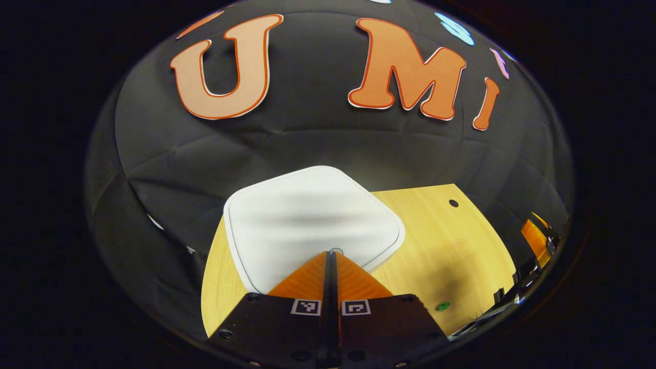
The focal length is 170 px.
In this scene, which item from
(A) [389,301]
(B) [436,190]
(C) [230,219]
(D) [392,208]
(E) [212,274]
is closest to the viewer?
(A) [389,301]

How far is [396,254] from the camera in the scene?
1.502ft

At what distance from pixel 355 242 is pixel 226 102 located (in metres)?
0.42

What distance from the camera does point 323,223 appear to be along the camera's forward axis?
0.702ft

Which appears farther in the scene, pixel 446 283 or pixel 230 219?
pixel 446 283

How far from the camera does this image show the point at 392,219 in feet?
0.69

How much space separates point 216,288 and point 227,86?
61.5 cm

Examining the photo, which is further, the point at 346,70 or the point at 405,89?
the point at 405,89

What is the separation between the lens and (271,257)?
0.550 ft

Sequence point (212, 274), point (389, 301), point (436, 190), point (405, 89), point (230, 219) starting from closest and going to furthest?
1. point (389, 301)
2. point (230, 219)
3. point (405, 89)
4. point (212, 274)
5. point (436, 190)

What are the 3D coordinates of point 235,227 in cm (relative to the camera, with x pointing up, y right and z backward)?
(-5.7, -12.7, -19.5)

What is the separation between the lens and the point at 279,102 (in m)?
0.31

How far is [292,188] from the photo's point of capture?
0.27 m

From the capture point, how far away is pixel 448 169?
63.0 centimetres

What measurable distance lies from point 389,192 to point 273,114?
23.19 inches

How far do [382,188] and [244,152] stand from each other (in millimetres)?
548

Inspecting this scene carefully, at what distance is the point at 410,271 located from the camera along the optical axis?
1.305ft

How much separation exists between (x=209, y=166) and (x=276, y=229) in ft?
1.33

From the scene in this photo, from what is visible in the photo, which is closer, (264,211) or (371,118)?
(264,211)

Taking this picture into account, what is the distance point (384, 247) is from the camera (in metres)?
0.18

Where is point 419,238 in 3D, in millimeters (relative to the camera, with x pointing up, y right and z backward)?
(-195, 330, -499)

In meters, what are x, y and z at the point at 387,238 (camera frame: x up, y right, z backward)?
(-0.068, 0.074, -0.188)

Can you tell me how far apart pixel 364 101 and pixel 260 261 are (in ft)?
1.32
